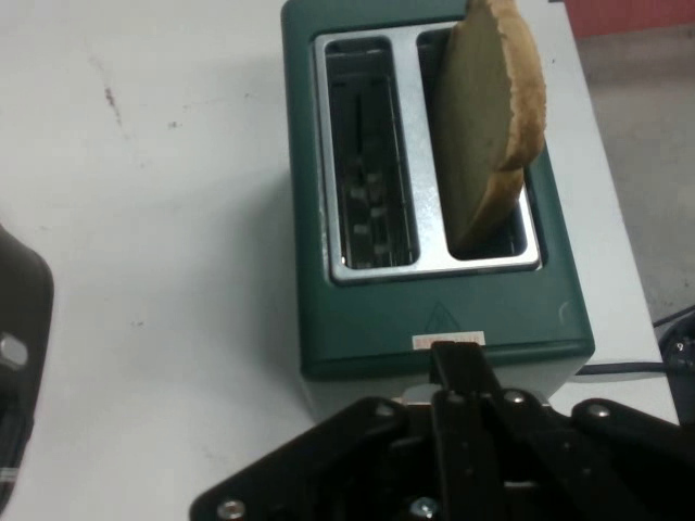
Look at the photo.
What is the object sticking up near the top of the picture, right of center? It is a slice of bread.
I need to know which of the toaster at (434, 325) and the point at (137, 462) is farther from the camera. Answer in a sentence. The more distant is the point at (137, 462).
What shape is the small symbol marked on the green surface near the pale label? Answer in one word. Triangle
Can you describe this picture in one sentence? A slice of bread sticks out of one slot of a green two-slot toaster on a white table, with a black gripper at the bottom of the view.
